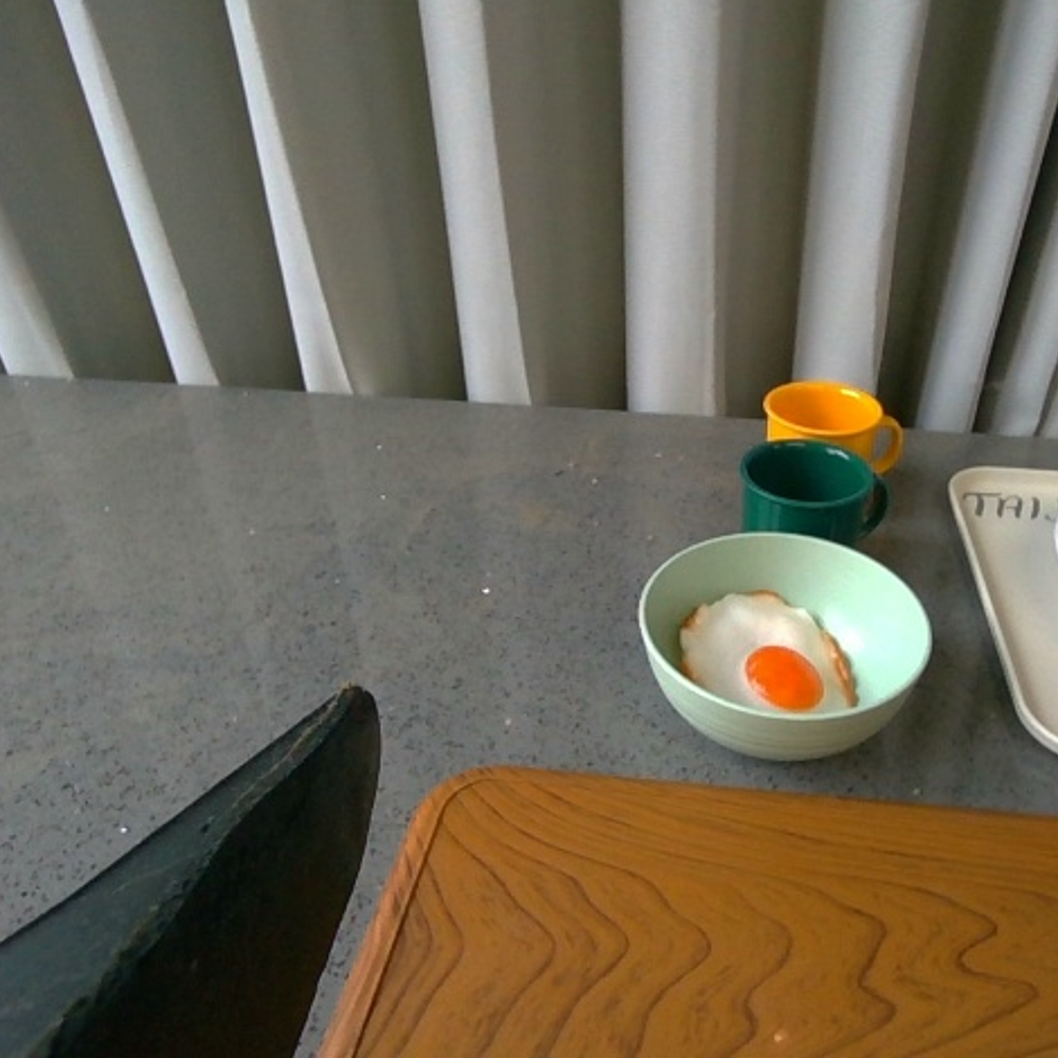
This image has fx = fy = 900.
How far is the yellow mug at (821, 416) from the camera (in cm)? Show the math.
Physical size ≈ 9.7 cm
Opposite edges: (767, 400), (900, 440)
Size in pixels = √((900 - 767)² + (440 - 400)²) = 139 px
Distance from the camera = focal length · physical size / size in pixels = 900 · 9.7 / 139 = 62.8 cm
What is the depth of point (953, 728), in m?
0.425
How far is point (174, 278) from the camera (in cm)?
67.4
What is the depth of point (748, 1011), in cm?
29.7
